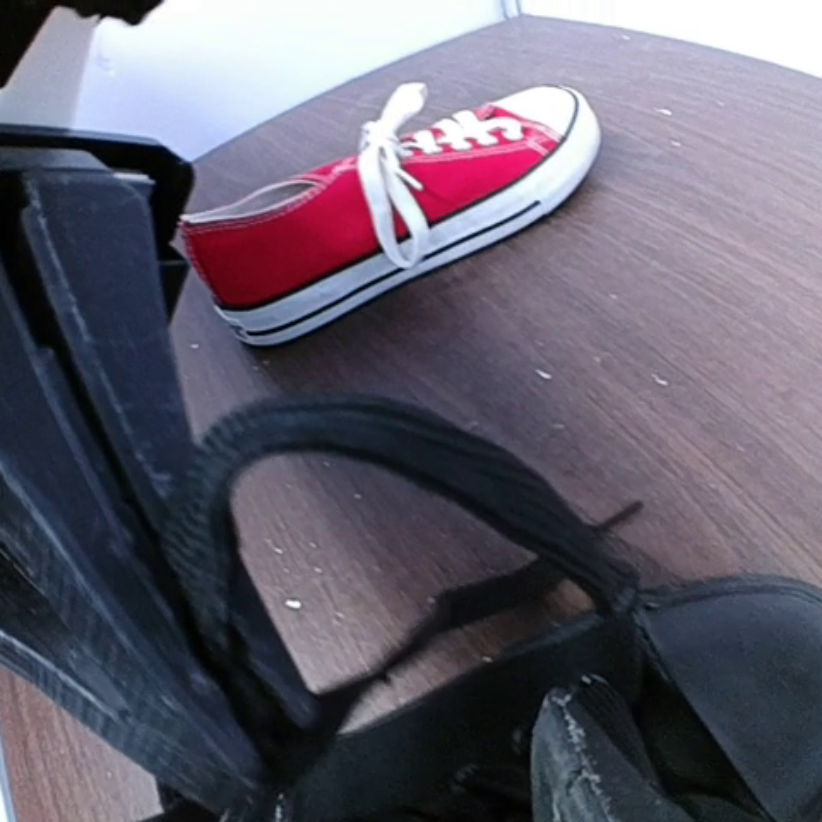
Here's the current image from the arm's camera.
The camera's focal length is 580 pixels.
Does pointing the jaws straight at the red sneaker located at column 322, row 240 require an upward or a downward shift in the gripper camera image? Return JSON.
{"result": "up"}

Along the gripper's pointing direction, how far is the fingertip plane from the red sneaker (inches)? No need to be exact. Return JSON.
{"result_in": 8}

